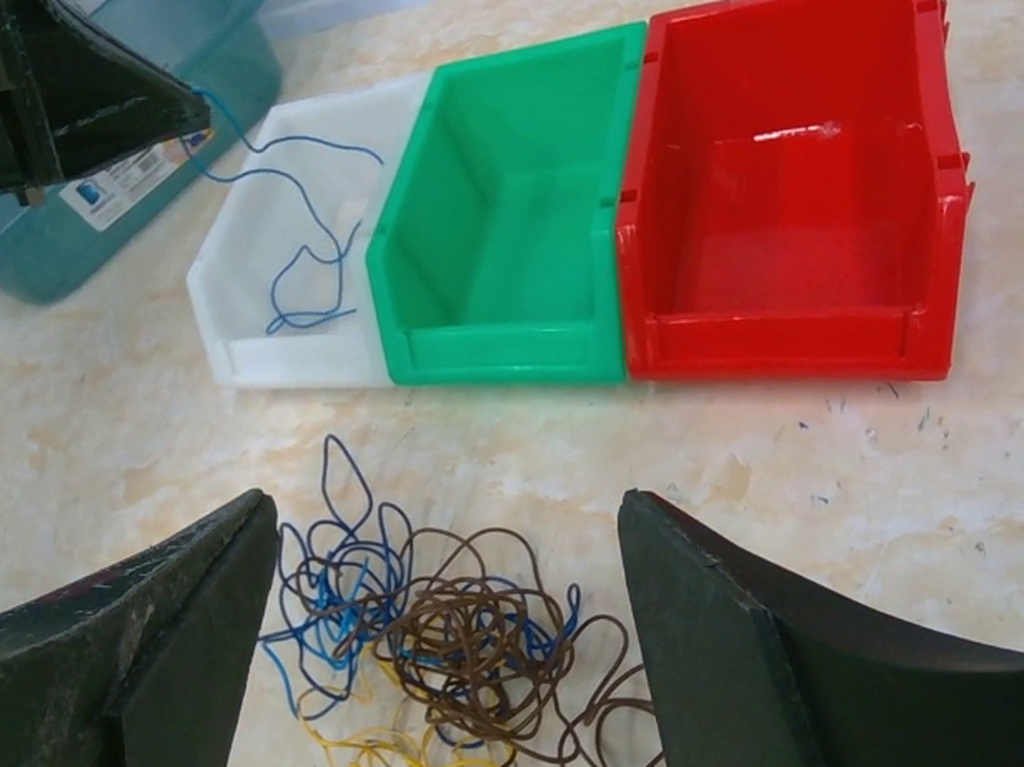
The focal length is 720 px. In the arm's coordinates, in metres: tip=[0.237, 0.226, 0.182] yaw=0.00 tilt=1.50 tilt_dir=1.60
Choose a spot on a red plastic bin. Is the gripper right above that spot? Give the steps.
Red plastic bin: pixel (795, 183)
Spot straight below the gripper: (634, 695)
Error right in the picture: about 0.118 m
Error up in the picture: about 0.234 m
Picture right, in the arm's axes = (cos(yaw), sin(yaw)) = (cos(0.00), sin(0.00)) = (1.000, 0.000)
Picture up, in the arm's axes = (-sin(yaw), cos(yaw)) = (0.000, 1.000)
Move = error right * picture right + error up * picture up = 0.118 * (1.000, 0.000) + 0.234 * (0.000, 1.000) = (0.118, 0.234) m
Goal = tip + move = (0.237, 0.226) + (0.118, 0.234) = (0.355, 0.460) m
Length of the move = sqrt(0.118^2 + 0.234^2) = 0.262 m
Lined up (within 0.02 m)? 0.262 >= 0.02, so no
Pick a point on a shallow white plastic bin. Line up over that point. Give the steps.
Shallow white plastic bin: pixel (325, 356)
Spot straight below the gripper: (634, 695)
Error right in the picture: about -0.131 m
Error up in the picture: about 0.174 m
Picture right, in the arm's axes = (cos(yaw), sin(yaw)) = (cos(0.00), sin(0.00)) = (1.000, 0.000)
Picture up, in the arm's axes = (-sin(yaw), cos(yaw)) = (0.000, 1.000)
Move = error right * picture right + error up * picture up = -0.131 * (1.000, 0.000) + 0.174 * (0.000, 1.000) = (-0.131, 0.174) m
Goal = tip + move = (0.237, 0.226) + (-0.131, 0.174) = (0.106, 0.400) m
Length of the move = sqrt((-0.131)^2 + 0.174^2) = 0.218 m
Already lined up (within 0.02 m)? 0.218 >= 0.02, so no
